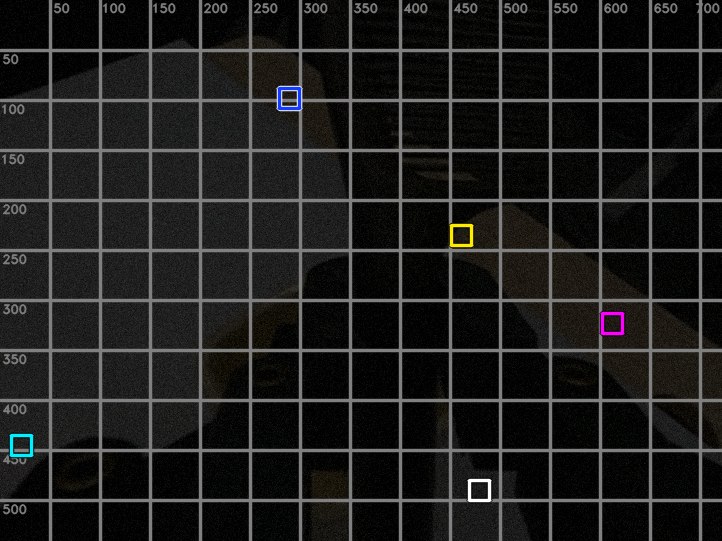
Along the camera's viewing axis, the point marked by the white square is 260 mm out.
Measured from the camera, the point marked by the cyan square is 254 mm away.
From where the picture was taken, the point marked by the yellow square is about 388 mm away.
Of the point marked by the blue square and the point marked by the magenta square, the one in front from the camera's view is the point marked by the magenta square.
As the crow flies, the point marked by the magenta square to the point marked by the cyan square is 380 mm.
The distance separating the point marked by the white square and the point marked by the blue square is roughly 384 mm.
